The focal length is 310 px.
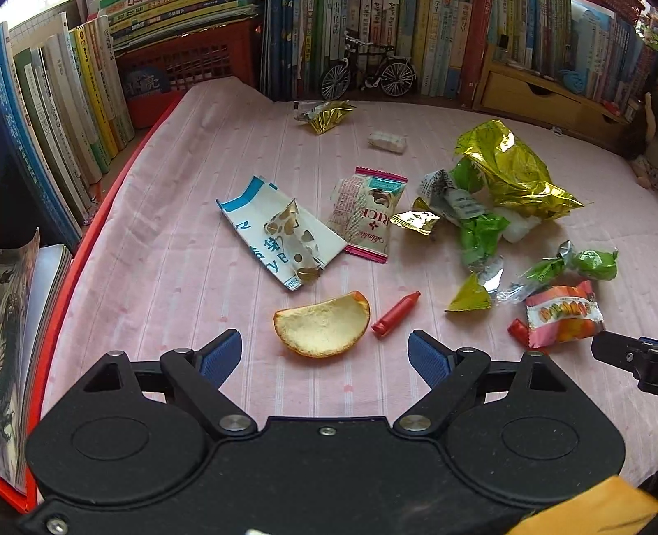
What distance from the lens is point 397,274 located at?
236 millimetres

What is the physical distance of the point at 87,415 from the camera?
4.9 centimetres

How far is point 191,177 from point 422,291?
256 mm

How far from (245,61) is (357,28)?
0.581ft

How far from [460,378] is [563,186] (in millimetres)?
406

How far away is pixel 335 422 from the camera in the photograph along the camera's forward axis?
61 millimetres

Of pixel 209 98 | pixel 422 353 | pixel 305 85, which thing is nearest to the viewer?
pixel 422 353

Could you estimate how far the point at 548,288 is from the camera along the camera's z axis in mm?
206

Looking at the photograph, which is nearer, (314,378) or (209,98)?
(314,378)

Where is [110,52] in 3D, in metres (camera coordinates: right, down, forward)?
(-0.302, -0.289, 0.272)

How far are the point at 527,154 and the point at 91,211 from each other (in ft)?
1.655

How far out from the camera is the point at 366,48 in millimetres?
392

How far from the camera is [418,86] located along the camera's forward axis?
459 mm

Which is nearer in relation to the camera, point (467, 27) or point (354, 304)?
point (354, 304)

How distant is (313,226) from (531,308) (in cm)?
19.2

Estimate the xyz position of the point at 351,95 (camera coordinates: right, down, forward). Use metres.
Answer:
(0.040, -0.262, 0.441)

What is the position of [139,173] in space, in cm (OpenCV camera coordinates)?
(-18.1, -8.3, 24.8)

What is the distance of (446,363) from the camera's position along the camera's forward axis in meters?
0.100

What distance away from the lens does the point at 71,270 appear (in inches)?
6.99

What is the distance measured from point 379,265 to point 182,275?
0.523 feet

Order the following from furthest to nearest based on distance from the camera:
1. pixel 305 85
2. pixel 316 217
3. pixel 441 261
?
pixel 305 85 > pixel 316 217 > pixel 441 261

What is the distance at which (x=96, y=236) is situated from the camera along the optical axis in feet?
0.672

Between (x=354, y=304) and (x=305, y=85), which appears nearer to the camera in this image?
(x=354, y=304)
